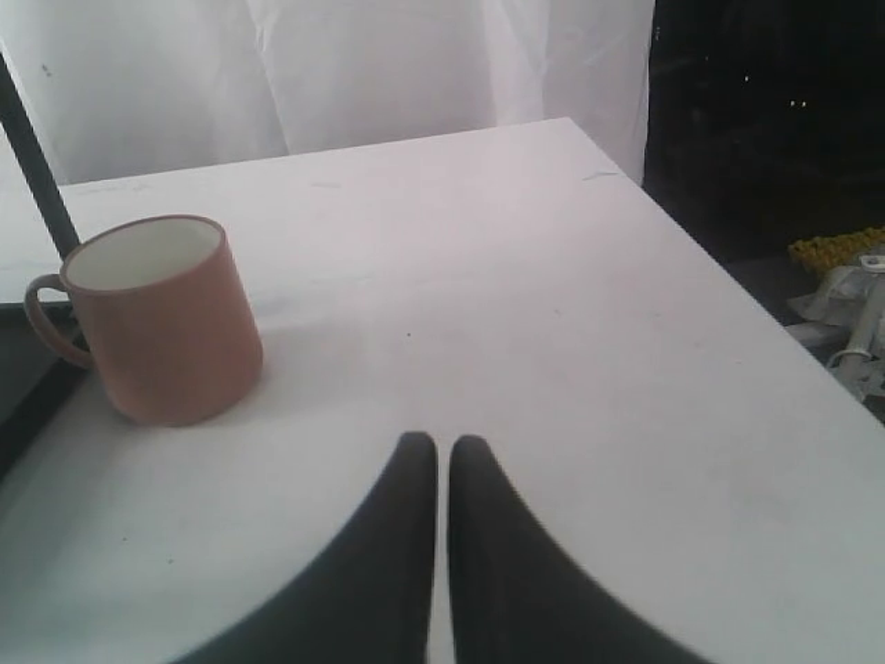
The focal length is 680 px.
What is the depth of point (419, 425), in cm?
38.9
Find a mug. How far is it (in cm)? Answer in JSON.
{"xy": [152, 287], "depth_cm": 34.9}
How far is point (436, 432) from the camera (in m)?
0.38
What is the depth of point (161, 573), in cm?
32.4
